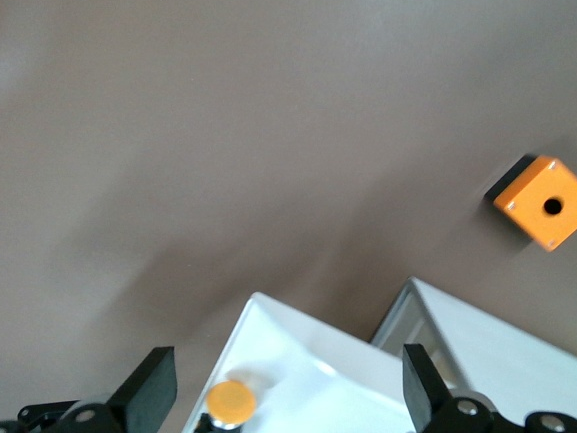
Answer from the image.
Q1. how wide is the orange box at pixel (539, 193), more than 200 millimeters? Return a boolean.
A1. false

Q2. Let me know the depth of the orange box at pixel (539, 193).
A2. 0.418 meters

